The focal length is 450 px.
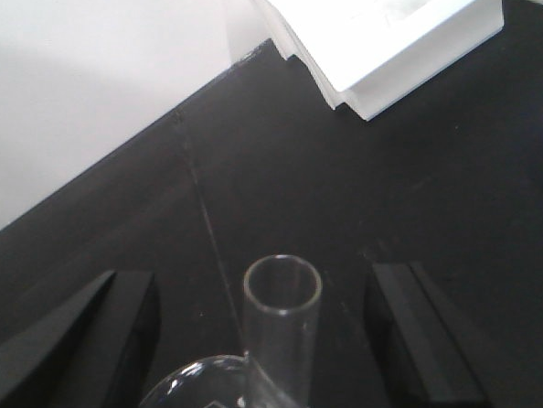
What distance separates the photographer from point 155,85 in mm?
572

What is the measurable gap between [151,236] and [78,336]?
35.3 centimetres

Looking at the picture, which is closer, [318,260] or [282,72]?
[318,260]

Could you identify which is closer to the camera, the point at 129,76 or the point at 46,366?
the point at 46,366

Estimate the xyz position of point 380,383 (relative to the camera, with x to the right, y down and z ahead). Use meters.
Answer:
(0.056, 0.092, 0.238)

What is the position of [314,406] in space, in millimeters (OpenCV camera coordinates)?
(23, 108, 248)

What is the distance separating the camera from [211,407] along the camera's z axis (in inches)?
7.89

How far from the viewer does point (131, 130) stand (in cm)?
59.7

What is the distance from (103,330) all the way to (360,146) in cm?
29.6

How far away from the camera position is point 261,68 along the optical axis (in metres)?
0.530

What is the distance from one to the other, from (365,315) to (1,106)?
1.860 ft

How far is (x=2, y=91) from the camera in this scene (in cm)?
52.5

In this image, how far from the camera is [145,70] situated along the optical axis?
0.557 meters

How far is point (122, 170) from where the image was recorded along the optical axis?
55.1cm

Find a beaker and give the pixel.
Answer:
(194, 393)

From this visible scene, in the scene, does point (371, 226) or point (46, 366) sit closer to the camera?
point (46, 366)

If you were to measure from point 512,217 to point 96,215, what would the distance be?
1.387 ft

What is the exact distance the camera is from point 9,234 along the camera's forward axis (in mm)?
610
